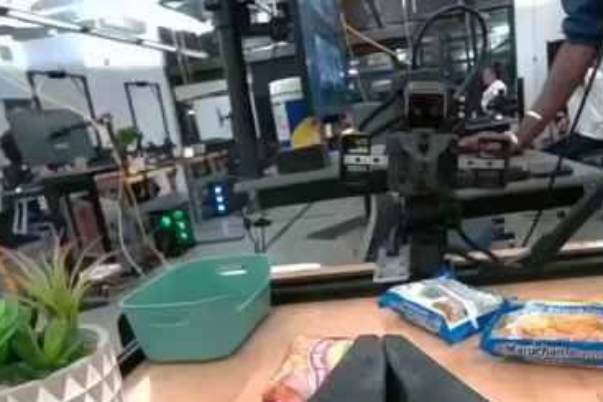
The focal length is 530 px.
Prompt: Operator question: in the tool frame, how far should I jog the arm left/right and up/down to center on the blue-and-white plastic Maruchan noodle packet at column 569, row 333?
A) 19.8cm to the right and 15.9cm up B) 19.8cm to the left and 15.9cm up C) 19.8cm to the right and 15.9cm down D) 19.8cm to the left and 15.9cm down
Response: C

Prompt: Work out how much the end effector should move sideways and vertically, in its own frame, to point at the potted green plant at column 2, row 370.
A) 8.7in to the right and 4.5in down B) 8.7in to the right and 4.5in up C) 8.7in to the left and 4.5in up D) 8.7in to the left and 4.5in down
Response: D

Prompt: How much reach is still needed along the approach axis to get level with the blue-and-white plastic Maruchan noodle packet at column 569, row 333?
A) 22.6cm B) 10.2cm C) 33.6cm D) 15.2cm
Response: C

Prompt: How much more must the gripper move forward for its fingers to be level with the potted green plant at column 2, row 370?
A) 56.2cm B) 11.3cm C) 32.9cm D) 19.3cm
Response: D

